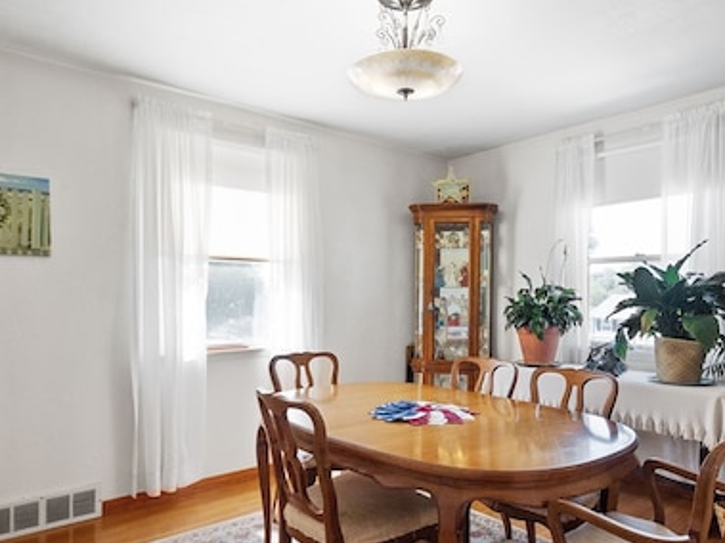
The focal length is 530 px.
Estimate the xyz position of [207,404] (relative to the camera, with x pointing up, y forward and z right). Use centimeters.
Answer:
(-89, 355, -101)

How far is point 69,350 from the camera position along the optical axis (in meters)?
3.10

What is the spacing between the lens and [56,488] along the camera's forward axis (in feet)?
9.90

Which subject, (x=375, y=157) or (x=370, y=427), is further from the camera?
(x=375, y=157)

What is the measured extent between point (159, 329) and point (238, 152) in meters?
1.32

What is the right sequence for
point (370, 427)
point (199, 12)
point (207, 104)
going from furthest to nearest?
point (207, 104), point (199, 12), point (370, 427)

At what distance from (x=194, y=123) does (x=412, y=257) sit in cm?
204

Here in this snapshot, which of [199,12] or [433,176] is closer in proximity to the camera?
[199,12]

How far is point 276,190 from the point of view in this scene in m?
3.81

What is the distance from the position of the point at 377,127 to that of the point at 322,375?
193 cm

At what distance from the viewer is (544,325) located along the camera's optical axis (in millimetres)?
3403

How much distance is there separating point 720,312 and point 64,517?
12.7 feet

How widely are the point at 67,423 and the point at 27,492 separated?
385 mm

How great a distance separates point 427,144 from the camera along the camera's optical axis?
14.6 feet

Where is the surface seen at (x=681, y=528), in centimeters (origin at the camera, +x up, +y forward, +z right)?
(-141, 268, 176)

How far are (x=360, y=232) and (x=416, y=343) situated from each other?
106cm

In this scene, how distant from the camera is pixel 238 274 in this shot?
3.80m

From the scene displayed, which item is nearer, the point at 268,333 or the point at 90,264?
the point at 90,264

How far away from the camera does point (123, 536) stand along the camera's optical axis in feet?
9.43

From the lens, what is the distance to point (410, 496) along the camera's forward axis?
2052mm

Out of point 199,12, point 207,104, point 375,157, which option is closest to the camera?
point 199,12

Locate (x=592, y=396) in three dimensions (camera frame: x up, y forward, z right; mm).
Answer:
(-733, 2931, 1345)

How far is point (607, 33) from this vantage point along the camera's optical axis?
2.49m
